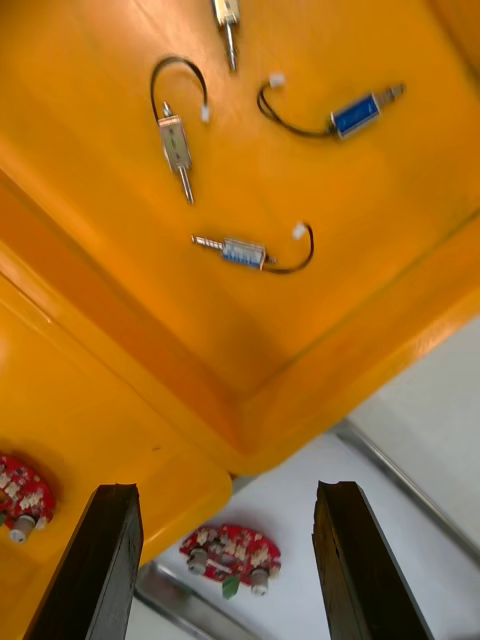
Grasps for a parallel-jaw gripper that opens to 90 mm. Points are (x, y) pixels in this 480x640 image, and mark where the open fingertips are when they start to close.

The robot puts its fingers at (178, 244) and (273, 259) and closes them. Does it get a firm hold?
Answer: Yes

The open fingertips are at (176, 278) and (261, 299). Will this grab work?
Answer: No

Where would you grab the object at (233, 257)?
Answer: [[221, 271], [234, 223]]

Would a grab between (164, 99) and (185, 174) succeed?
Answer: No

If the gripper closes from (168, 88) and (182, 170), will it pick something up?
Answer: No

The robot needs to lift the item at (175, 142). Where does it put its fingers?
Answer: [[150, 158], [204, 142]]

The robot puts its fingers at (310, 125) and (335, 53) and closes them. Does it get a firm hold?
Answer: No

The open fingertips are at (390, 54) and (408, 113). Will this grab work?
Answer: No

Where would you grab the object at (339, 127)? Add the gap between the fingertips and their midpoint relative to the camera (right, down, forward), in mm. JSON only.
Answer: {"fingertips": [[339, 90], [362, 145]], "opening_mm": 37, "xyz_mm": [78, -125, 253]}

